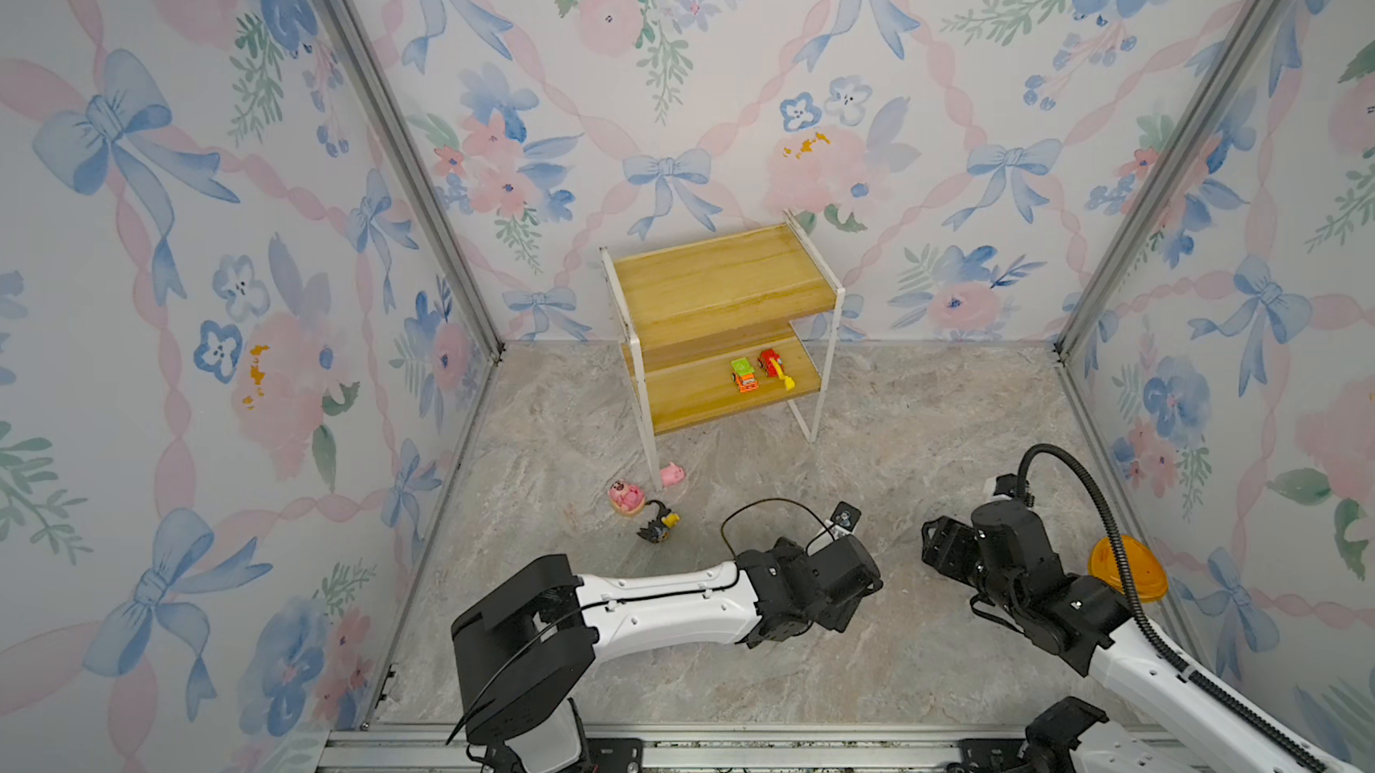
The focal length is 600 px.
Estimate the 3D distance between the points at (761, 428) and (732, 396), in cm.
17.7
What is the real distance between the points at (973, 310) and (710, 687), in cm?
86.4
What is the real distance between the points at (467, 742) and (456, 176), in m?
0.87
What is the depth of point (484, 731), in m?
0.43
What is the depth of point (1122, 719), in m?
0.80
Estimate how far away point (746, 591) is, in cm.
57.0
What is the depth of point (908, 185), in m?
1.00
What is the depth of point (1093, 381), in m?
1.20
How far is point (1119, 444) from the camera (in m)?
1.11
